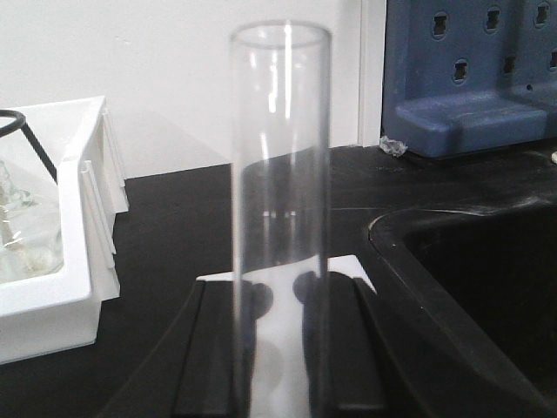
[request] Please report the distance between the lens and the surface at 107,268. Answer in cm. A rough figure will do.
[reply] 30 cm.
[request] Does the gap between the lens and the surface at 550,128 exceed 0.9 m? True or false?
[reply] False.
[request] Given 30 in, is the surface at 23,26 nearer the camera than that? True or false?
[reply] True.
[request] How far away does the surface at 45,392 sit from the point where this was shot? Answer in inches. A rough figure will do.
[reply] 10 in, roughly.
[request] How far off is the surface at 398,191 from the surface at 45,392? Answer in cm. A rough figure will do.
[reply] 34 cm
